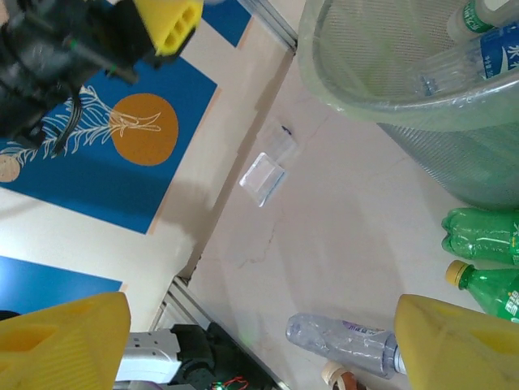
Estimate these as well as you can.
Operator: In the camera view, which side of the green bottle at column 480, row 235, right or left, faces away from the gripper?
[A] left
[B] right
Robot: B
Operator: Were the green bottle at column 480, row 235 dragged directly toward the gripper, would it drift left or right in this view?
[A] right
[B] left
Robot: B
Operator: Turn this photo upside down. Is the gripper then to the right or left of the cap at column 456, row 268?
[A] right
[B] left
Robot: A
